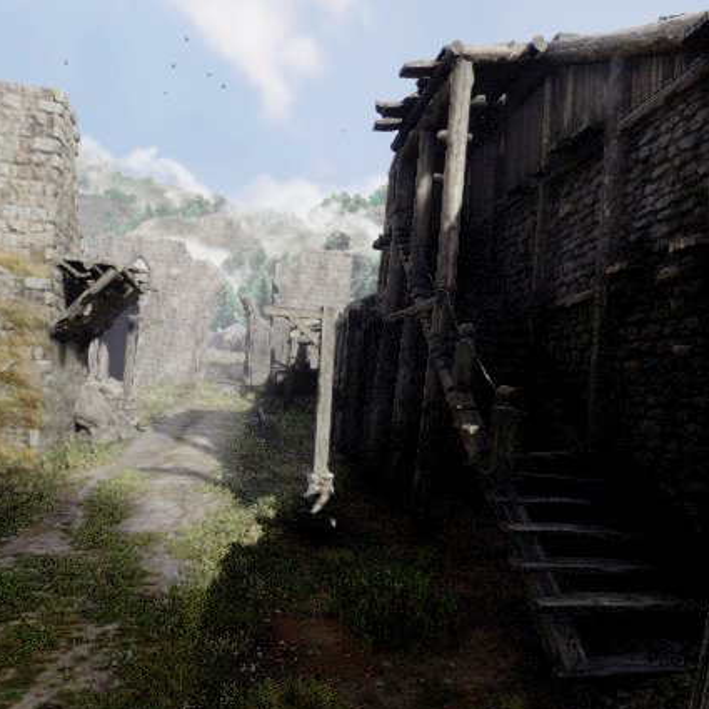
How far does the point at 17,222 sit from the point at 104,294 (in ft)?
10.6

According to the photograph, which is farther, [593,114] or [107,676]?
[593,114]

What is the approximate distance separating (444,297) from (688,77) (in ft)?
17.4

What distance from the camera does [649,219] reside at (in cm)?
856

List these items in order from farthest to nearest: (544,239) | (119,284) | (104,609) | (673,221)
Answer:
(119,284) → (544,239) → (673,221) → (104,609)

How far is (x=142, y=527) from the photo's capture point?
1027cm

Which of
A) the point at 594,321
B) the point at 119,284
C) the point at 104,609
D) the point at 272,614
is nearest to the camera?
the point at 104,609

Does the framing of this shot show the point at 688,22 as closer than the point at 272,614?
No

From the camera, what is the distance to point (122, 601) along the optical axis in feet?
23.4

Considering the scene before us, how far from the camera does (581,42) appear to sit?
11.0 metres

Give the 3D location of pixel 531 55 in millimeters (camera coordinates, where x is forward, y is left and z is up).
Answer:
(12315, -3920, 6639)

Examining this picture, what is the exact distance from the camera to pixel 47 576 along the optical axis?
7792 millimetres

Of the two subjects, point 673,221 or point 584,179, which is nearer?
point 673,221

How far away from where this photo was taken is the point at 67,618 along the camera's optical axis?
260 inches

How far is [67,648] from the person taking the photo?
5895mm

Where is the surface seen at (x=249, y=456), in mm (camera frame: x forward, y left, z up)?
(18115, 3646, -3535)

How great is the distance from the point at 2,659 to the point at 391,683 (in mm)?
4272

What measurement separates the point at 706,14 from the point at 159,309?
123 feet

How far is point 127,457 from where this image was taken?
16.5 m

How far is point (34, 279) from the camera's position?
1584 centimetres

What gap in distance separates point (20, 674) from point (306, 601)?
12.3 ft

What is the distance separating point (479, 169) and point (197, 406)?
1992 centimetres

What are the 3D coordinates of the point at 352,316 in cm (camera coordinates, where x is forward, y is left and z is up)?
(2107, 11, 146)
